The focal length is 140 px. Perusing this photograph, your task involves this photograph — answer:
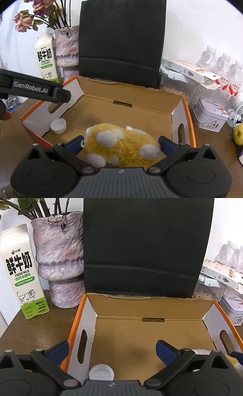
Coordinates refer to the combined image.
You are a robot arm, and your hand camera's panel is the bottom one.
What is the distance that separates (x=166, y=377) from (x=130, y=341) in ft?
0.753

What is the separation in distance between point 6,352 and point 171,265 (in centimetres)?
29.5

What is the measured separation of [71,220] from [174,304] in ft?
0.951

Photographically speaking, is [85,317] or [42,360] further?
[85,317]

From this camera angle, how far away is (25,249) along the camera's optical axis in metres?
0.236

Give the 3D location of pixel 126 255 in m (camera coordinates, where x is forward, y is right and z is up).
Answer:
(0.276, 0.010, 0.083)

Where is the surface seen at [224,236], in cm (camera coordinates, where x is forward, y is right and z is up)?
(31.8, 31.8, 18.8)

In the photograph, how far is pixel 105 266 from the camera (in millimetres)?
291

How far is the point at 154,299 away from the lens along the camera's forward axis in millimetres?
306

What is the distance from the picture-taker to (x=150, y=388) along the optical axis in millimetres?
54

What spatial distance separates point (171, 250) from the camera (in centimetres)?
25.6

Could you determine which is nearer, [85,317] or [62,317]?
[85,317]

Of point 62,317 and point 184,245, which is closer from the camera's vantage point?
point 184,245

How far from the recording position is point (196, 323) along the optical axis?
1.107ft

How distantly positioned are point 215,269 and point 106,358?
31.3 cm

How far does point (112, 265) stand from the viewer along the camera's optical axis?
0.289 m

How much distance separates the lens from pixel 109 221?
239mm
